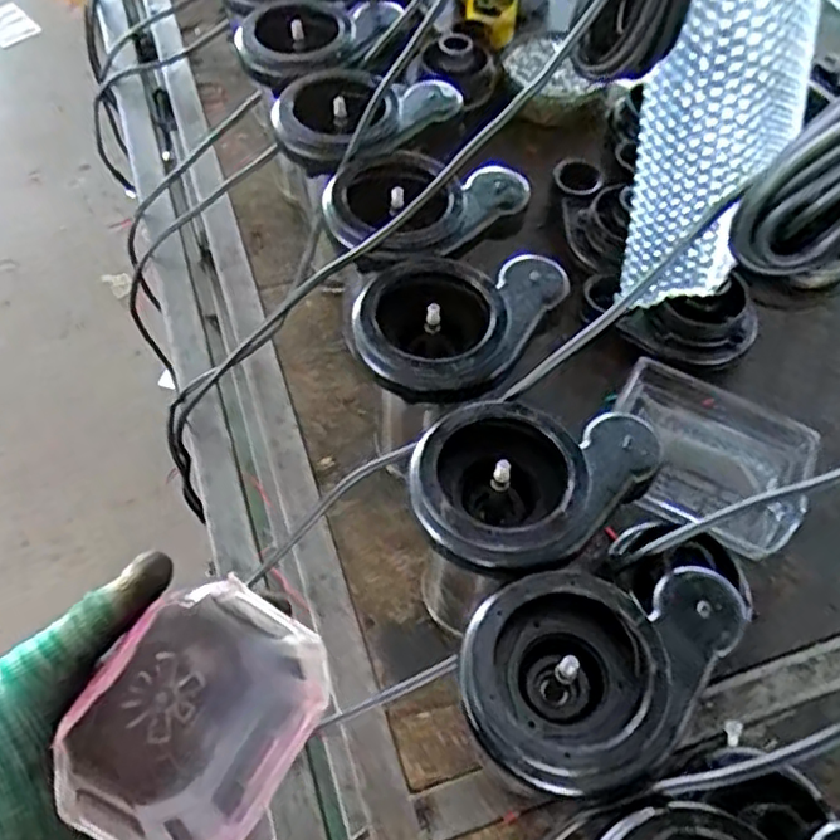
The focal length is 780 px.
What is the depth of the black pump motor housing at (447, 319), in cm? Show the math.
Edges: (353, 304), (568, 296)
True size ≈ 16.6 cm
Apparent size = √((568 − 353)² + (304 − 296)²) = 215 px
Depth = focal length × true size ÷ apparent size = 780 × 16.6 ÷ 215 = 60.2 cm
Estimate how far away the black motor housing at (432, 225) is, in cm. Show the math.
Edges: (324, 220), (530, 186)
True size ≈ 17.9 cm
Apparent size = √((530 − 324)² + (220 − 186)²) = 209 px
Depth = focal length × true size ÷ apparent size = 780 × 17.9 ÷ 209 = 66.8 cm
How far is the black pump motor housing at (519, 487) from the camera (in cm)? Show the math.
Edges: (408, 467), (659, 467)
True size ≈ 17.1 cm
Apparent size = 659 − 408 = 251 px
Depth = focal length × true size ÷ apparent size = 780 × 17.1 ÷ 251 = 53.1 cm
